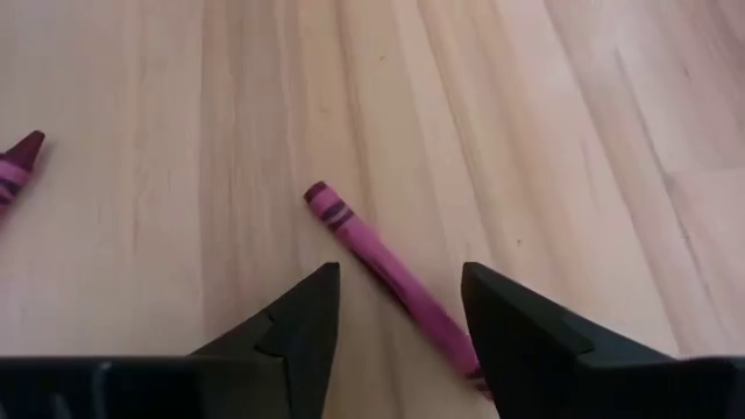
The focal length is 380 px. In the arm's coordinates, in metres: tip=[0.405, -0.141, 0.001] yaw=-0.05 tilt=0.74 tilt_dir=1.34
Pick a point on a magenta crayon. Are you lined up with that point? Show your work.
Magenta crayon: at (355, 234)
Spot straight below the gripper: (405, 277)
Gap right in the image ≈ -0.015 m
Gap up in the image ≈ 0.012 m
Image right, in the arm's axes = (cos(yaw), sin(yaw)) = (cos(-0.05), sin(-0.05)) = (0.999, -0.050)
Image up, in the arm's axes = (-sin(yaw), cos(yaw)) = (0.050, 0.999)
Move = gap right · image right + gap up · image up = -0.015 · (0.999, -0.050) + 0.012 · (0.050, 0.999) = (-0.014, 0.013) m
Goal = tip + move = (0.405, -0.141) + (-0.014, 0.013) = (0.391, -0.128) m
Distance to move = √((-0.014)² + 0.013²) = 0.019 m
Lined up (within 0.02 m)? 0.019 < 0.02, so yes
